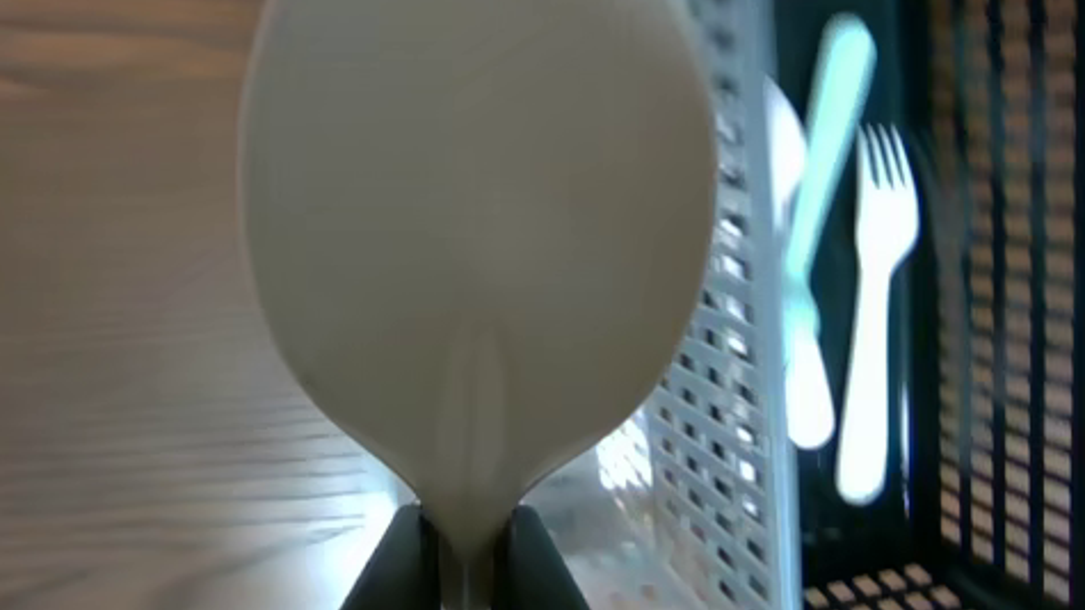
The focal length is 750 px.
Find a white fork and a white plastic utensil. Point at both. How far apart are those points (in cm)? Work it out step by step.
White fork: at (887, 179), depth ≈ 29.9 cm
White plastic utensil: at (846, 53), depth ≈ 29.0 cm
Difference in the image plane ≈ 5.3 cm
Depth difference = 29.9 − 29.0 = 0.9 cm
Distance = √(difference in the image plane² + depth difference²) = √(5.3² + 0.9²) = 5.4 cm
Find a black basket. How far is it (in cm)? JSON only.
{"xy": [962, 574], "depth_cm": 31.2}
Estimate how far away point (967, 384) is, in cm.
29.7
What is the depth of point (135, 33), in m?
0.263
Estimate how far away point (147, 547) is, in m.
0.290
